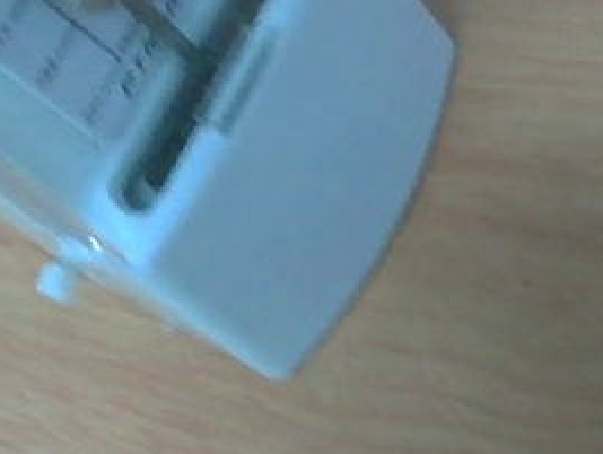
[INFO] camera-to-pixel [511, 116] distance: 8.1 inches
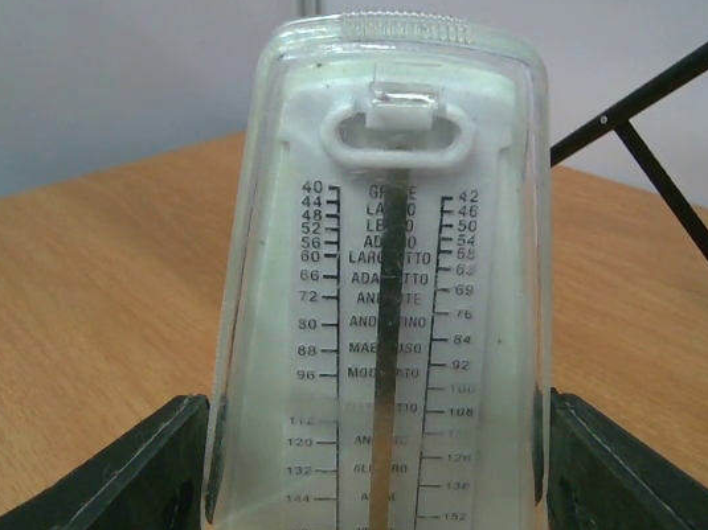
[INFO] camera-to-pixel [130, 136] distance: 23.6 inches
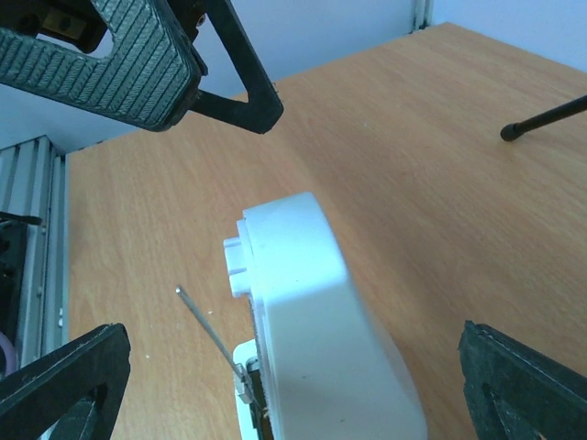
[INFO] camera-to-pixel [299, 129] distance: 19.5 inches
